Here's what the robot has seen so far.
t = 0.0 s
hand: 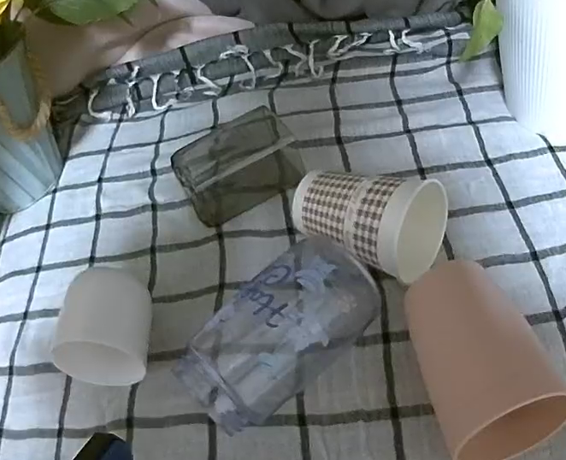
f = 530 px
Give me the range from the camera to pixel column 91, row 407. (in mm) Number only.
346

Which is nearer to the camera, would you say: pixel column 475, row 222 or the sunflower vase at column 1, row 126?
pixel column 475, row 222

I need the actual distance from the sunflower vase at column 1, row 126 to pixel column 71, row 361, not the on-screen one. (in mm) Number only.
251

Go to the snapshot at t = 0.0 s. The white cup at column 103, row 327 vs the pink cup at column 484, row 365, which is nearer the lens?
pink cup

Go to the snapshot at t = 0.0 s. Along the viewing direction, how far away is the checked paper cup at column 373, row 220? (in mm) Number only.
330

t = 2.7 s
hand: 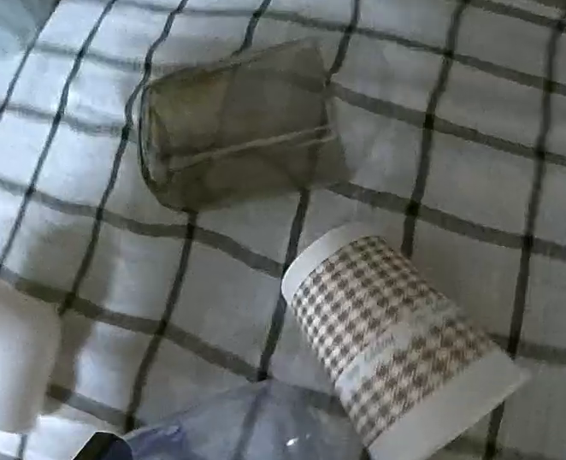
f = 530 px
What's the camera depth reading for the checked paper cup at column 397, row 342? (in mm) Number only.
181

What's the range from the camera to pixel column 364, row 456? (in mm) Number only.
224

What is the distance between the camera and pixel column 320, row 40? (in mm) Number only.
308

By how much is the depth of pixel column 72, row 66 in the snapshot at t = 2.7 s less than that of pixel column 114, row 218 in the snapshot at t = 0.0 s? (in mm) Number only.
132

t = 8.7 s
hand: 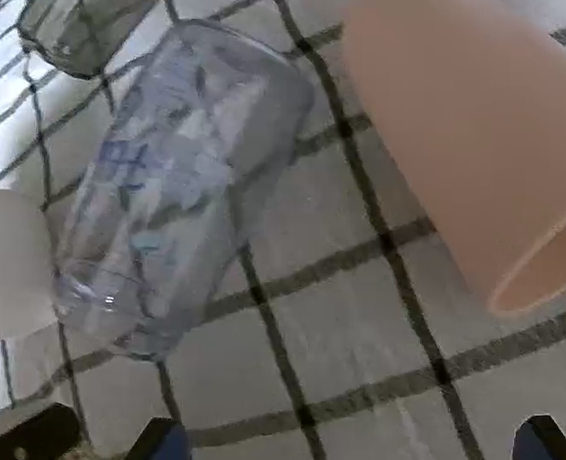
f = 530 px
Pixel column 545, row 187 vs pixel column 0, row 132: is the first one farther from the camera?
nope

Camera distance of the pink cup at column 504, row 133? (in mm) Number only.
124

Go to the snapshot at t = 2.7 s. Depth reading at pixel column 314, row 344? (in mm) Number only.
207

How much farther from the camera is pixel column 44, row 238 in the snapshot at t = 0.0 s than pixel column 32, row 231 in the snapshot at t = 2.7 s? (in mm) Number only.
181

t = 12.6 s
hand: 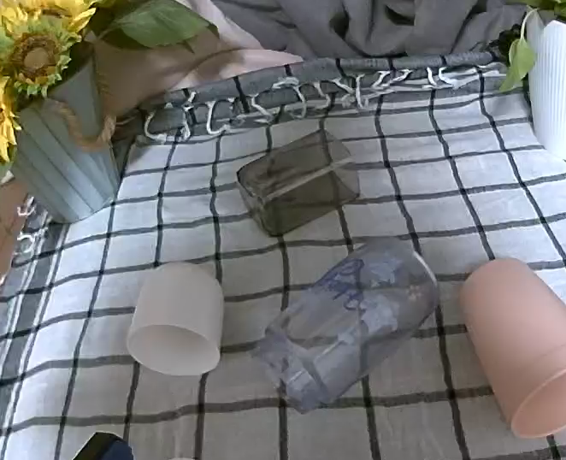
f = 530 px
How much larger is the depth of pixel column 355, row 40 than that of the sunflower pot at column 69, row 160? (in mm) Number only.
82

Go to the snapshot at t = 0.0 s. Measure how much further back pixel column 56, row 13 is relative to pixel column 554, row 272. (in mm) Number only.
91

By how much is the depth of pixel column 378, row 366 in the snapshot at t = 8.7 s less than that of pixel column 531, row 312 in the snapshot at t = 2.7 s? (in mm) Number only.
46

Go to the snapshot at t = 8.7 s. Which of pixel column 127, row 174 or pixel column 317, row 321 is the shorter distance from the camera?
pixel column 127, row 174

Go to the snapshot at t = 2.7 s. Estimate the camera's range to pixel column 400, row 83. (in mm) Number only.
287

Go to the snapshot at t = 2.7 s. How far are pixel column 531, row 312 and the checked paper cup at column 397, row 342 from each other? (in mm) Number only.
95

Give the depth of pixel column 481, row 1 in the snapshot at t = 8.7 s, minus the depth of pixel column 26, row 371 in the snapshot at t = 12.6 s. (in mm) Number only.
-270

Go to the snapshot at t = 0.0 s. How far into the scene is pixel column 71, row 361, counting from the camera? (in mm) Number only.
332

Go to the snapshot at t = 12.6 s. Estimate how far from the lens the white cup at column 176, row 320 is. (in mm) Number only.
348

